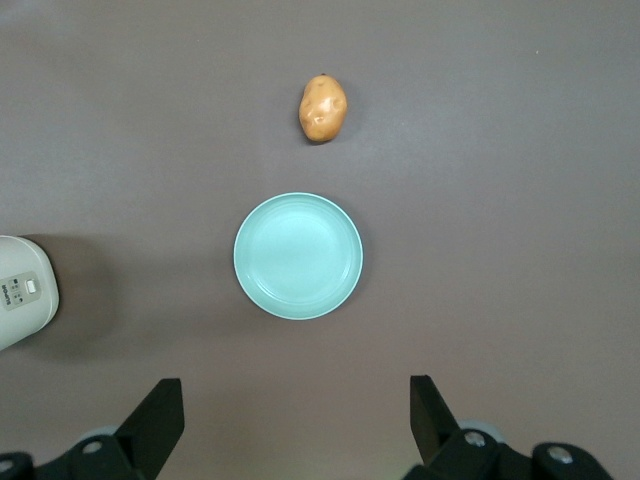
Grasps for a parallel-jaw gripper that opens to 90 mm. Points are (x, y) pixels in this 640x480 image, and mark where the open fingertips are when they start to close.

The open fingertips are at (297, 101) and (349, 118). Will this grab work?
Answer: Yes

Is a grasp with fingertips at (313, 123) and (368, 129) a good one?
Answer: No

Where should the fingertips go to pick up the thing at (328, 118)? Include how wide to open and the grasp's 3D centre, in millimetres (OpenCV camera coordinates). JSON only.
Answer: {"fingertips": [[294, 102], [351, 119]], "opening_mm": 86, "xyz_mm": [-2, -190, 563]}

